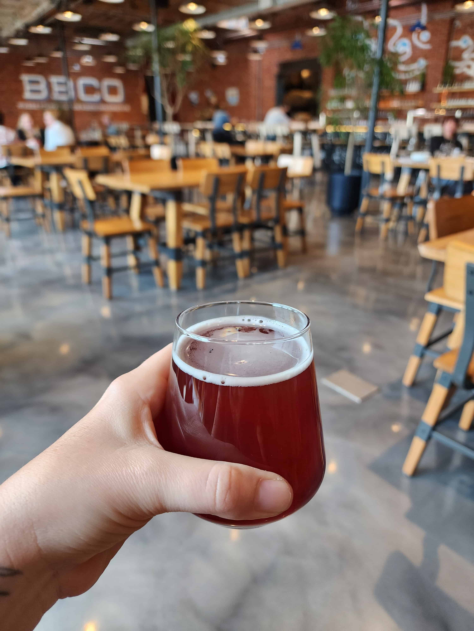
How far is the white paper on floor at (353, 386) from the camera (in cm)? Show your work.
Opposite edges: (321, 380), (377, 388)
True size ~ 31.7 cm
Apparent size = sqrt((377 - 321)**2 + (388 - 380)**2) = 57 px
Focal length ~ 420 px
Distance from the camera = focal length * true size / apparent size = 420 * 31.7 / 57 = 233.6 cm
